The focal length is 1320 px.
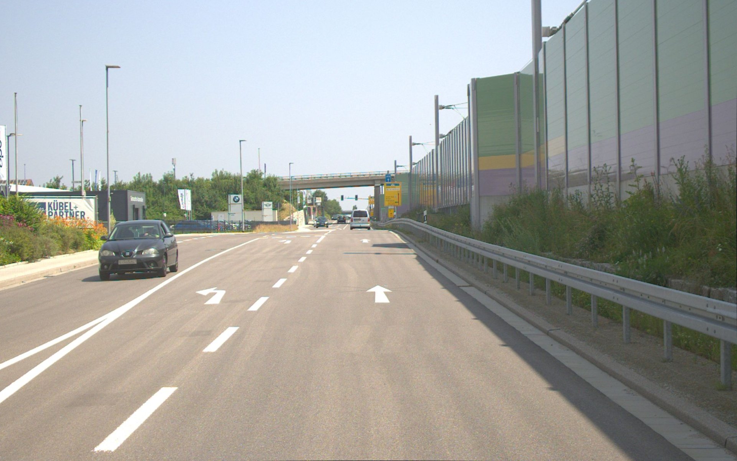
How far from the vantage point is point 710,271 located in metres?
17.3

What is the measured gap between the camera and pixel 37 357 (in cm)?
1478

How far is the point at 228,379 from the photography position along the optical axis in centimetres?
1217

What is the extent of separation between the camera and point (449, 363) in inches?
531

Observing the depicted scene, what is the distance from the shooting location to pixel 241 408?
34.0 feet

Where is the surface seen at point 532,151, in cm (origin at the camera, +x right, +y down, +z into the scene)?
(613, -294, 4916)

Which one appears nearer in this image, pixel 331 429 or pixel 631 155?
pixel 331 429

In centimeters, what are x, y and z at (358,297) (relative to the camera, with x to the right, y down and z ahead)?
(-18, 119, 2345)

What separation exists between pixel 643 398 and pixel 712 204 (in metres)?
9.93

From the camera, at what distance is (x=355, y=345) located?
15.3 meters

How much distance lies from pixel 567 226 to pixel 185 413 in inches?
940

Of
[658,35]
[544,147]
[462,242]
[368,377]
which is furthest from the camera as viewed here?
[544,147]

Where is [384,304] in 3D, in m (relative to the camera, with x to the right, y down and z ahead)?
(0.27, 1.21, 21.53)

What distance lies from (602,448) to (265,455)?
2228 mm

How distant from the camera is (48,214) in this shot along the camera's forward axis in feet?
154

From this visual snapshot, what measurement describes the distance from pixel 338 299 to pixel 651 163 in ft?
27.2

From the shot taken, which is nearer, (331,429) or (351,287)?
(331,429)

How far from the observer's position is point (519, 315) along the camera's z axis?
1991 centimetres

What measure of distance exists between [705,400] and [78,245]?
4052cm

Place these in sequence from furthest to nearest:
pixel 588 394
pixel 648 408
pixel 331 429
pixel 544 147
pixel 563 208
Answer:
pixel 544 147 > pixel 563 208 > pixel 588 394 > pixel 648 408 > pixel 331 429

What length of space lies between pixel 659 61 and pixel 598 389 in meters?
16.1

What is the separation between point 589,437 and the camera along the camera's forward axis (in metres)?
9.14

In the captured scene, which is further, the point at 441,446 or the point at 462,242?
the point at 462,242
